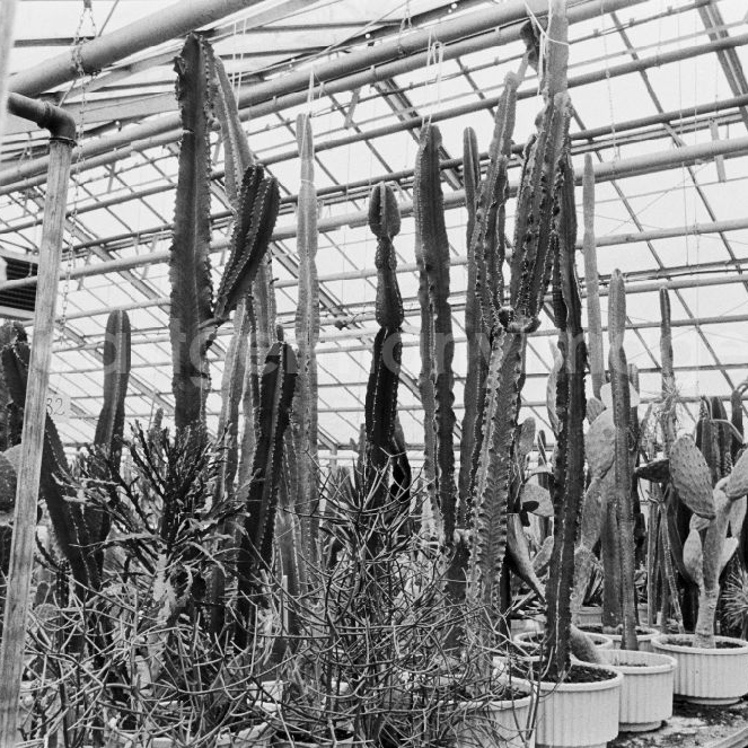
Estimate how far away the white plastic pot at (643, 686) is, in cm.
251.2
